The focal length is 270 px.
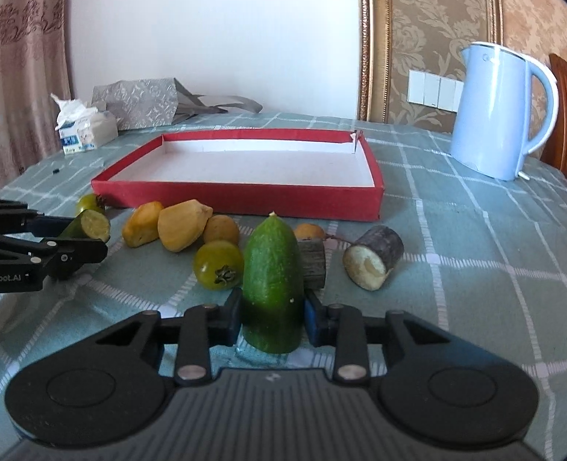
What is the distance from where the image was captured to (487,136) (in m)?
0.347

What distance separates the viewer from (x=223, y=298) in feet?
0.574

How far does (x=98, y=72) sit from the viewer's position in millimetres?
827

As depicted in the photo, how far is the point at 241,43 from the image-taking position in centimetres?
69.8

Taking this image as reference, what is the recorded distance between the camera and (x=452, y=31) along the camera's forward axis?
18.16 inches

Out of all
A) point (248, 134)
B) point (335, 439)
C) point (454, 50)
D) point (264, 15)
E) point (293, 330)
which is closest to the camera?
point (335, 439)

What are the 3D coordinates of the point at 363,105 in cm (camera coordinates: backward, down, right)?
(-64.1, -32.5, 21.2)

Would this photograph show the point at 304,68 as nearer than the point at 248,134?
No

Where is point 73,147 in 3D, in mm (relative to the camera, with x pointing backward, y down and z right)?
(-493, -200, -504)

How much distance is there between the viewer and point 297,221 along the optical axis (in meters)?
0.250

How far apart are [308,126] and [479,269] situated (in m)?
0.443

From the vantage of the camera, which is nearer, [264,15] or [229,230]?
[229,230]

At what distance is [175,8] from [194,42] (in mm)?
166

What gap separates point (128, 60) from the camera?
30.72 inches

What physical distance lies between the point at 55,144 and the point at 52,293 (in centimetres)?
116.8

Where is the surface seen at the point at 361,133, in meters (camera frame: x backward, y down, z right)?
(-0.368, -0.140, 0.114)

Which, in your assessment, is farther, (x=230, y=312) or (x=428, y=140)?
(x=428, y=140)

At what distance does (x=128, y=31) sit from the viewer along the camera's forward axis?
709mm

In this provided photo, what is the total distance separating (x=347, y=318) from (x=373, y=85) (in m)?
0.689

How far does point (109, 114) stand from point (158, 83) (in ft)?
0.473

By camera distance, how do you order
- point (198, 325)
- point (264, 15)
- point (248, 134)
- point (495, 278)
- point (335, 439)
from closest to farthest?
1. point (335, 439)
2. point (198, 325)
3. point (495, 278)
4. point (248, 134)
5. point (264, 15)

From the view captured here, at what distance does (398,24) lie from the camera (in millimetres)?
499
